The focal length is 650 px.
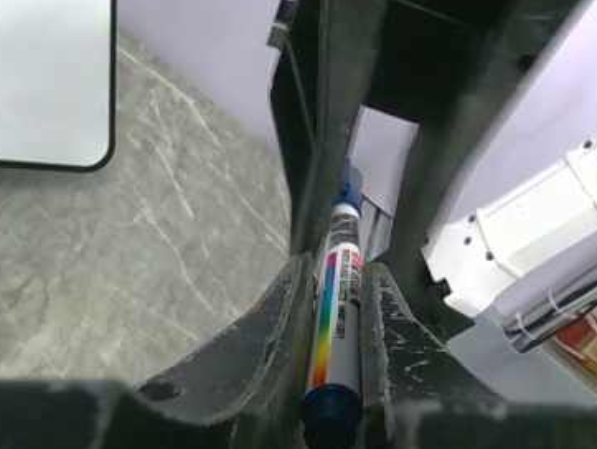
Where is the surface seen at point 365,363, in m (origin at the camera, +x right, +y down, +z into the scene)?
(0.009, 0.019, 0.090)

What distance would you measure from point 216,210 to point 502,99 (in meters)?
0.473

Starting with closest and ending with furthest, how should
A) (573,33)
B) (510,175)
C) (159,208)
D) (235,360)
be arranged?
(235,360), (159,208), (573,33), (510,175)

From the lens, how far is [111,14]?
1.722ft

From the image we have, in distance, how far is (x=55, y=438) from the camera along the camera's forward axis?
0.036 m

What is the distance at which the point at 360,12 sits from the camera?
167 mm

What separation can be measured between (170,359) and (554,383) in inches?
22.53

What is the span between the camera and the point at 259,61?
75.8 cm

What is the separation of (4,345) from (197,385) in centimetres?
38.2

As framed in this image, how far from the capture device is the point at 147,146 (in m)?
0.627

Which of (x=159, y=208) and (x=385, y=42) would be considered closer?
(x=385, y=42)

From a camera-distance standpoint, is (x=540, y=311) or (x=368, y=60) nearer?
(x=368, y=60)

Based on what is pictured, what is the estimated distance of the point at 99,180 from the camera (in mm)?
558

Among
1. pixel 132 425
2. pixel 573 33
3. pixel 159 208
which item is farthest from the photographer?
pixel 573 33

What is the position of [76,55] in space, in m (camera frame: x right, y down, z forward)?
(-0.167, -0.129, 0.504)

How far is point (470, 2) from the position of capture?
0.188 metres

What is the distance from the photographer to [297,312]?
0.109 m

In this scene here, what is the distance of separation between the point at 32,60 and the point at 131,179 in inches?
5.41

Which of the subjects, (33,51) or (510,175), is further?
(510,175)

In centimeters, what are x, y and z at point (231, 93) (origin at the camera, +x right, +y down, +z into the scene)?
(-7.7, -15.5, 76.9)

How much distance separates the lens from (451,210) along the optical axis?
0.806 m

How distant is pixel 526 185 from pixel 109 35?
0.345 meters

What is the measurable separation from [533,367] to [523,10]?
2.465 feet
